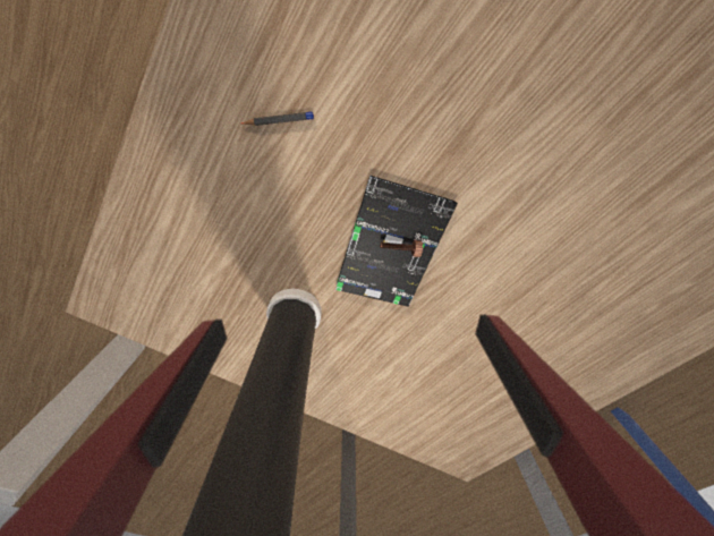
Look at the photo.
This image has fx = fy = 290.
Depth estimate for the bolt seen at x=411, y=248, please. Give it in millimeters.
412 mm

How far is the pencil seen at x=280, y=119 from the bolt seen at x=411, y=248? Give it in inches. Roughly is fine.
9 in

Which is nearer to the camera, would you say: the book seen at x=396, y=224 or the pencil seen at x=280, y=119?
the pencil

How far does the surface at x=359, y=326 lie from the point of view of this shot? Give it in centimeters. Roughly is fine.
52 cm

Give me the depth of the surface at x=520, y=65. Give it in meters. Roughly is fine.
0.33 m

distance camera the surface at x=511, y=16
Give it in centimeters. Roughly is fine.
31 cm

